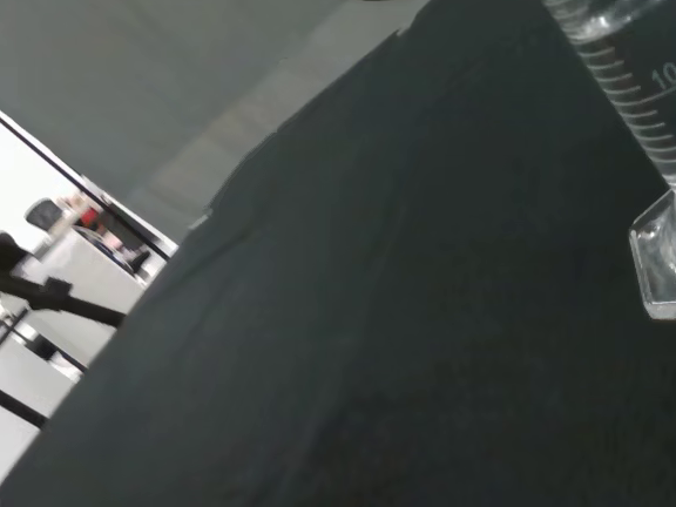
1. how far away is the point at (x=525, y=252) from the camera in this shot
Somewhere near 276 millimetres.
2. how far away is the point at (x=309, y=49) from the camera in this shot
Somewhere near 1870 millimetres.
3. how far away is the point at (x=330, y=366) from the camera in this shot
Somewhere near 330 millimetres.
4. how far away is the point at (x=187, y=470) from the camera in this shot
Somewhere near 366 millimetres.
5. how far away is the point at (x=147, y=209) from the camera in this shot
Somewhere near 2429 millimetres.
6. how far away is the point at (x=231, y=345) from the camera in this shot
Somewhere near 458 millimetres.
